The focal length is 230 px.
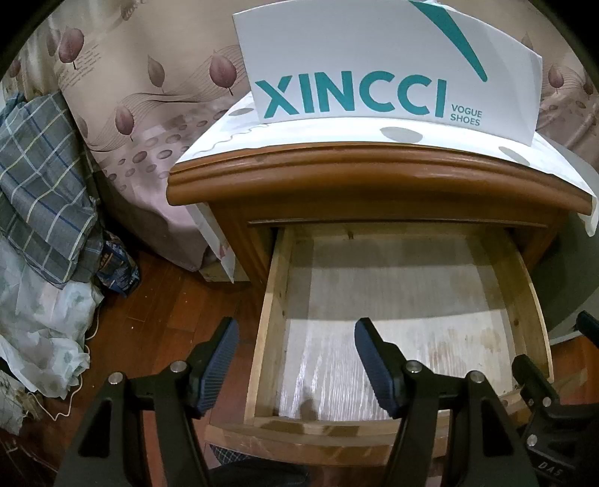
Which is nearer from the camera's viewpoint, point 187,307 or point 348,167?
point 348,167

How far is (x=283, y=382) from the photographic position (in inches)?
9.90

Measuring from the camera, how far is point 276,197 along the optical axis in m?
0.20

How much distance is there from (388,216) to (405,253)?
0.17 metres

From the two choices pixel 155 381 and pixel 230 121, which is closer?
pixel 155 381

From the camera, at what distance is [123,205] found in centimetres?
59.4

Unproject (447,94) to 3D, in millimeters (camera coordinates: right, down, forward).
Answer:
(126, -135, 122)

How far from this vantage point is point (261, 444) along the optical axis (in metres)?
0.11

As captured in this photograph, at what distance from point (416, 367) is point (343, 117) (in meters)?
0.18

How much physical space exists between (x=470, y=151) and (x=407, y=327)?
22.9 cm

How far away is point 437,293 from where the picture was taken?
0.935 ft

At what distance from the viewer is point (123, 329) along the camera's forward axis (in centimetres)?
63.7

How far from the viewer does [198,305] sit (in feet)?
2.15

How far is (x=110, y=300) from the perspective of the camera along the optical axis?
2.406 feet

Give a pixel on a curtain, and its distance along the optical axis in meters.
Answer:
(149, 93), 0.356 meters

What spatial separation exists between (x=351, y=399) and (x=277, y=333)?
0.12 metres

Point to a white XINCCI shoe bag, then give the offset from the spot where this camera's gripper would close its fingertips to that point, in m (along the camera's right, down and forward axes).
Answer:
(374, 67), offset (0.061, -0.182, -0.006)

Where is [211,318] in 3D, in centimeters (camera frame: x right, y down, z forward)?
(-24.3, 17.5, 62.1)

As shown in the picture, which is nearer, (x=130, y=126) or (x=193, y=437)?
(x=193, y=437)
